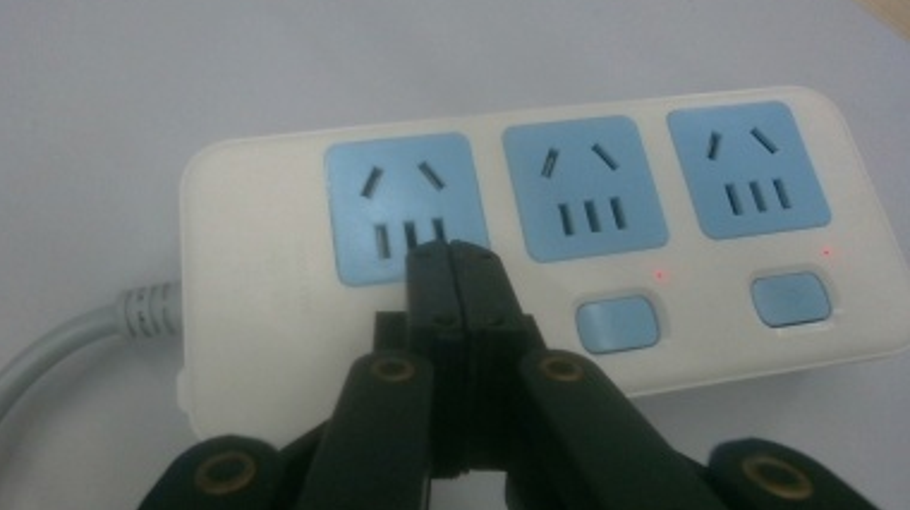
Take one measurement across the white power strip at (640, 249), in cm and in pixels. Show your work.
Actual size ≈ 16.3 cm
Endpoints: (186, 300), (886, 222)
Size in pixels = √((886 - 186)² + (300 - 222)²) = 704 px
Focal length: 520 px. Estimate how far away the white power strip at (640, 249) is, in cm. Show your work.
Depth = focal length × actual size / size in pixels = 520 × 16.3 / 704 = 12.0 cm
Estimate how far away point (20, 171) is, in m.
0.15
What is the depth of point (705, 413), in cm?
13.8
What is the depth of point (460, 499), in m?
0.13
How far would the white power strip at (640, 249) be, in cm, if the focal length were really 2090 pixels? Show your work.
Depth = focal length × actual size / size in pixels = 2090 × 16.3 / 704 = 48.4 cm
